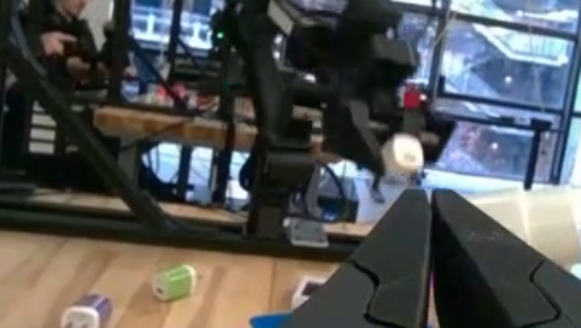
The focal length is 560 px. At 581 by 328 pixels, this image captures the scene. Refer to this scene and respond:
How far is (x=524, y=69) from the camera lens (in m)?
4.208

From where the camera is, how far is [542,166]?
432.2cm

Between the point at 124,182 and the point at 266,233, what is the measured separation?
0.194 m

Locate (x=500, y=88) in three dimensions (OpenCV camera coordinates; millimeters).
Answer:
(1678, -596, 4240)

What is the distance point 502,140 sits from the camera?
4284mm

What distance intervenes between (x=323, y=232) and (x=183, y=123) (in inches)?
40.86

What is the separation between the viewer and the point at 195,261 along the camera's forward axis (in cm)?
73.5

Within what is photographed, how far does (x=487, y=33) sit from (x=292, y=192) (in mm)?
3872

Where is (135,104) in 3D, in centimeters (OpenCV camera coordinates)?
(-49.4, -19.9, 192.9)

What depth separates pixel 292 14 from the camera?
70.8cm

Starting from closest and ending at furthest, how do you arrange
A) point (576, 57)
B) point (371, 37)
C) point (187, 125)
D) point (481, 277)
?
point (481, 277)
point (371, 37)
point (187, 125)
point (576, 57)

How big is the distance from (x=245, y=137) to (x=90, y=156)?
0.946m

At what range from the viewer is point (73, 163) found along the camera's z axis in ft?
6.329

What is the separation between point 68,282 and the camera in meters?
0.644

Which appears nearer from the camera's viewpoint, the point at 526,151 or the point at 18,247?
the point at 18,247

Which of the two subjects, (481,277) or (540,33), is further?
(540,33)

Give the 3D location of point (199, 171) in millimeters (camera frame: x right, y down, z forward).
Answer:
(-386, 28, 2579)

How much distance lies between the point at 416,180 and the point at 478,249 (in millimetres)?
432

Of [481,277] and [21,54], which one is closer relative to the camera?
[481,277]

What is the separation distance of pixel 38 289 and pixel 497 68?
4150 mm

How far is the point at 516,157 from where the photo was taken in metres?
4.298

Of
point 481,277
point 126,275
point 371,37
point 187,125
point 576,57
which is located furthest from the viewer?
point 576,57

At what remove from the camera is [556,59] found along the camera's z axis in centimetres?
417.3
